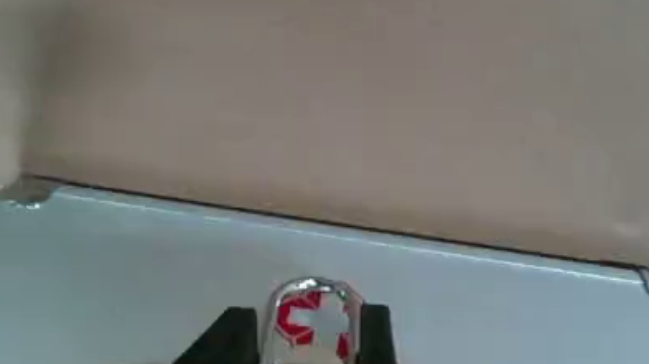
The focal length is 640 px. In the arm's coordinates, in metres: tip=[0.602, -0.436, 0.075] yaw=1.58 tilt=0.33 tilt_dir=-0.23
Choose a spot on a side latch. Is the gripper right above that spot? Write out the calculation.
Side latch: pixel (307, 322)
Going straight down, the gripper lands at: (305, 338)
Error right in the image: about -0.001 m
Error up in the image: about -0.005 m, after correcting for the viewing angle (in raw pixels, the point is above the landing spot)
Image right, in the arm's axes = (cos(yaw), sin(yaw)) = (cos(1.58), sin(1.58)) = (-0.009, 1.000)
Image up, in the arm's axes = (-sin(yaw), cos(yaw)) = (-1.000, -0.009)
Move = error right * image right + error up * image up = -0.001 * (-0.009, 1.000) + (-0.005) * (-1.000, -0.009) = (0.005, -0.001) m
Target = tip + move = (0.602, -0.436) + (0.005, -0.001) = (0.607, -0.437) m
Distance to move = sqrt(0.005^2 + (-0.001)^2) = 0.005 m
Lined up (within 0.02 m)? 0.005 < 0.02, so yes
